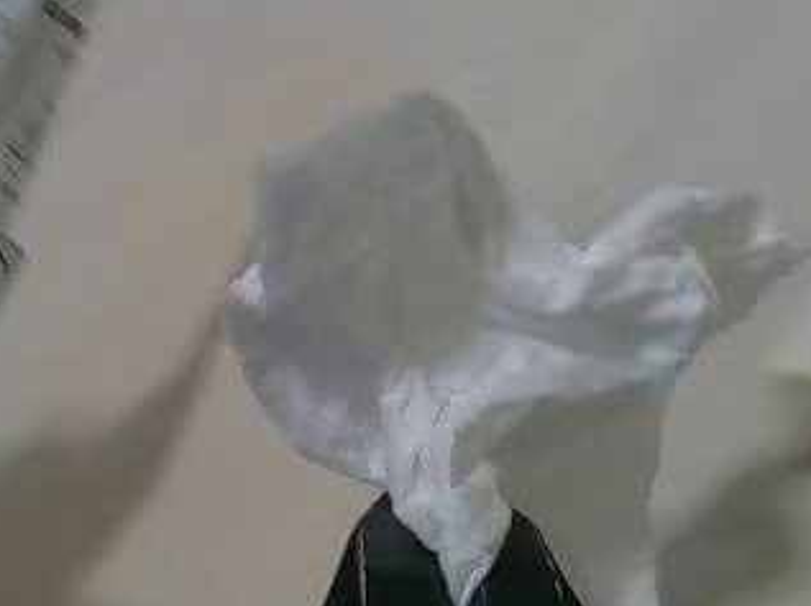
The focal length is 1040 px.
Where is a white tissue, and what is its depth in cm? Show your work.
Pixel: (418, 328)
Endpoints: (329, 134), (609, 407)
Apparent size = √((609 - 329)² + (407 - 134)²) = 391 px
Actual size ≈ 3.9 cm
Distance from the camera = focal length · actual size / apparent size = 1040 · 3.9 / 391 = 10.4 cm
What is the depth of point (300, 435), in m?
0.106
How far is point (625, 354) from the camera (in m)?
0.103
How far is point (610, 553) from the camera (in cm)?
11.5
